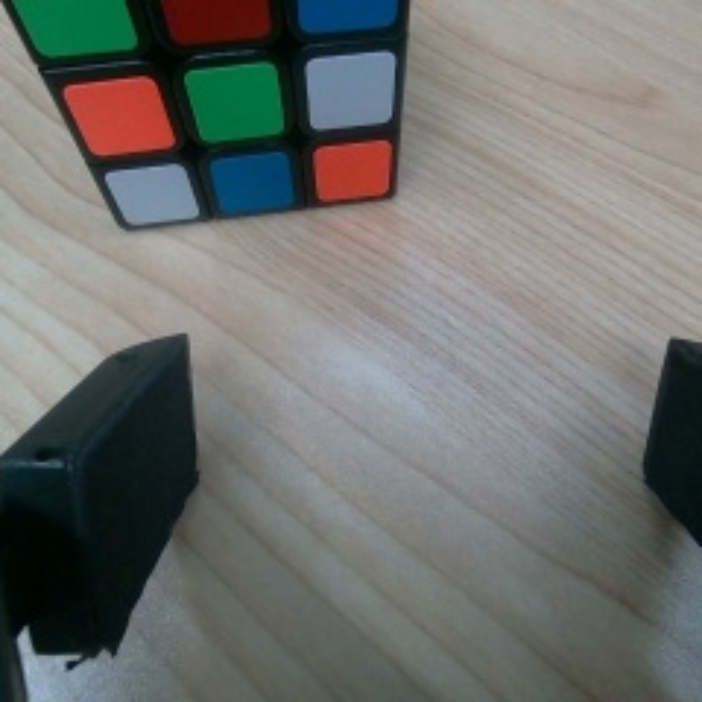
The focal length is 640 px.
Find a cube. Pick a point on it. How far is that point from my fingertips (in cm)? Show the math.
Where the fingertips would meet: at (409, 387), depth ≈ 11.2 cm
Cube: at (229, 97), depth ≈ 10.3 cm
Forward = object depth − fingertip depth = 10.3 − 11.2 = -0.9 cm
Right of the fingertips ≈ -3.0 cm
Down from the fingertips ≈ -4.7 cm
Total distance = √(forward² + right² + down²) = √((-0.9)² + (-3.0)² + (-4.7)²) = 5.6 cm
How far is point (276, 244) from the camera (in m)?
0.125
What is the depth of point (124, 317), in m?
0.117
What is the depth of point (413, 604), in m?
0.093
